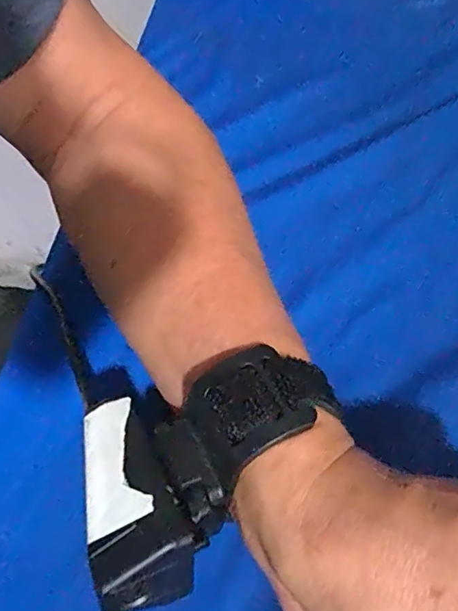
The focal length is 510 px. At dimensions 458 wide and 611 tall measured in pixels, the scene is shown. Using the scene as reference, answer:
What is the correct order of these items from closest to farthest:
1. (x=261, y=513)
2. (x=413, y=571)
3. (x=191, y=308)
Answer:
1. (x=413, y=571)
2. (x=261, y=513)
3. (x=191, y=308)

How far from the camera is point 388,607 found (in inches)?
4.71

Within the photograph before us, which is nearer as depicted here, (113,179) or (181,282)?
(181,282)

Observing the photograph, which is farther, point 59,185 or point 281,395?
point 59,185

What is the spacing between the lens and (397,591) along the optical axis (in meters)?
0.120

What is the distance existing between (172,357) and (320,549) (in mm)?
96

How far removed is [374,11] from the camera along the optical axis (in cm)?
49.9

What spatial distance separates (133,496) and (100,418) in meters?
0.037

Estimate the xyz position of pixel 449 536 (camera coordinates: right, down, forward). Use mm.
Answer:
(58, 61, 123)

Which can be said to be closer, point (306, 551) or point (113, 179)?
point (306, 551)

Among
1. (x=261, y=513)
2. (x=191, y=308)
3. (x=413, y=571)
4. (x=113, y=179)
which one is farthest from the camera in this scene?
(x=113, y=179)

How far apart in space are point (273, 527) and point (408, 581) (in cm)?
4.2

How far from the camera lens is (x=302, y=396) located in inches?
6.51

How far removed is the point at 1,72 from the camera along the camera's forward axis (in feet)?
0.722

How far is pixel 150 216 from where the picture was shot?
23.3 centimetres

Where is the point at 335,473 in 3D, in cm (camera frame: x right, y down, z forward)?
(3.3, 5.1, 14.9)

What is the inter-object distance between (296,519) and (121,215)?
0.533ft

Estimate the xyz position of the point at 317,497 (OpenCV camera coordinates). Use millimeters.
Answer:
(27, 57, 144)

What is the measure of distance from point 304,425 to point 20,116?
19.5cm

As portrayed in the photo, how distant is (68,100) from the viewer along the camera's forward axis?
23.9 centimetres

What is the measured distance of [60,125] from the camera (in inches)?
9.68

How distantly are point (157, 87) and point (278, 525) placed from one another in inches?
8.32

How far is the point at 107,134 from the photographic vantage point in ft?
0.793
